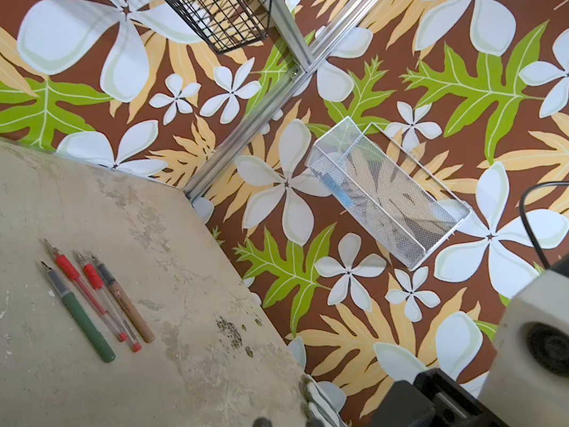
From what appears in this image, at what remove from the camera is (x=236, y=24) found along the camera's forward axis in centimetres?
62.4

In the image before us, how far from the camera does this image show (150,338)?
414mm

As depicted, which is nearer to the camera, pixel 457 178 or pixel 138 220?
pixel 138 220

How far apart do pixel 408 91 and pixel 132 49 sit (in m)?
0.509

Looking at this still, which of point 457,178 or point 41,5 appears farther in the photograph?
point 457,178

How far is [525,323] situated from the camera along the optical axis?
4.79 inches

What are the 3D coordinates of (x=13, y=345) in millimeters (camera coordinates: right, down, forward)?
(-230, 105, 297)

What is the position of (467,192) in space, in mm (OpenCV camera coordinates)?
(340, -34, 664)

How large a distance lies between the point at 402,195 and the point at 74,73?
1.900 feet

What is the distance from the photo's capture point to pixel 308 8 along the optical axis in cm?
71.2

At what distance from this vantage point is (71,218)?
464 millimetres

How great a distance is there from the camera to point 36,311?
1.095ft

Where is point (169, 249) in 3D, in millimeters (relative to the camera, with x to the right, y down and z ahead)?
(-193, 58, 598)

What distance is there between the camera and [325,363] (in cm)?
73.2

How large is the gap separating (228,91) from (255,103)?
3.77 inches

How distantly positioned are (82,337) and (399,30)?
29.82 inches

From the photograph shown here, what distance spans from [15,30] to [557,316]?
0.558 m

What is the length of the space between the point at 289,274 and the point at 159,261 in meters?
0.319

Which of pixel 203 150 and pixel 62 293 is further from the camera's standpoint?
pixel 203 150

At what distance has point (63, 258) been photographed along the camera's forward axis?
0.394 metres

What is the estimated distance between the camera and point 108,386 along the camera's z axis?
13.23 inches

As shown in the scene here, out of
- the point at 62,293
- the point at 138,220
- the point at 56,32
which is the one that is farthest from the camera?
the point at 138,220

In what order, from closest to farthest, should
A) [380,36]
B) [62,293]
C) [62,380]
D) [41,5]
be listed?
[62,380], [62,293], [41,5], [380,36]
